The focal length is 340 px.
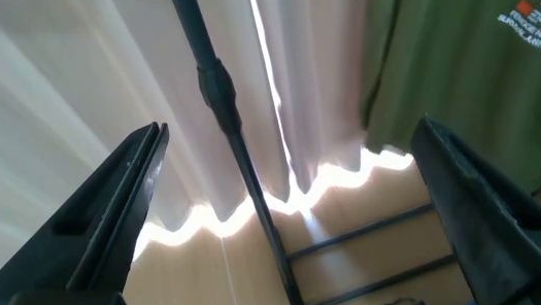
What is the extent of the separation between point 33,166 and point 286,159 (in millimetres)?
527

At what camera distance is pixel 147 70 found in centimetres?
53.4

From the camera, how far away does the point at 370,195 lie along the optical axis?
104.0 cm

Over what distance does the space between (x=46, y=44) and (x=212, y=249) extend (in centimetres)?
71.7

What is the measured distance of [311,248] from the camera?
3.206ft

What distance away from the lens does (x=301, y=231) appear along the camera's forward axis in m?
1.009

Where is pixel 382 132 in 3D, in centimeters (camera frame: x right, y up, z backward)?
(20.2, 3.7, -60.5)

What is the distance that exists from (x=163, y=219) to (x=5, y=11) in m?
0.609

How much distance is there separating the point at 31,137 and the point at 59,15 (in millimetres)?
250

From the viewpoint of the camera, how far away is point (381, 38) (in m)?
0.510

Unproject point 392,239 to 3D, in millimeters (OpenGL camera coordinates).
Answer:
(345, -247, -961)

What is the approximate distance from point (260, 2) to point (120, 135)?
0.352 metres

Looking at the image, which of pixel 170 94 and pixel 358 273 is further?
pixel 358 273

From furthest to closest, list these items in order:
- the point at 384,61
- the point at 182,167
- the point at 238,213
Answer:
the point at 238,213 > the point at 182,167 > the point at 384,61

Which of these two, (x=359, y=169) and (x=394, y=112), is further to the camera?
(x=359, y=169)

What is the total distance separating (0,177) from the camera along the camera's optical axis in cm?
61.5

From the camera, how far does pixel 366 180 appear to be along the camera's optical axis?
1065 millimetres

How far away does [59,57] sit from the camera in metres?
0.475

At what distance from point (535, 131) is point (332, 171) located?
1.754 feet

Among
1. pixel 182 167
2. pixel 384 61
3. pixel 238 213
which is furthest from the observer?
pixel 238 213

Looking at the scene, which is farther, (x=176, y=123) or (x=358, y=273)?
(x=358, y=273)

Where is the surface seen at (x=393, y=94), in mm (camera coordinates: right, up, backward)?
(196, 93, -536)

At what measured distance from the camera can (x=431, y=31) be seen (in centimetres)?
45.3
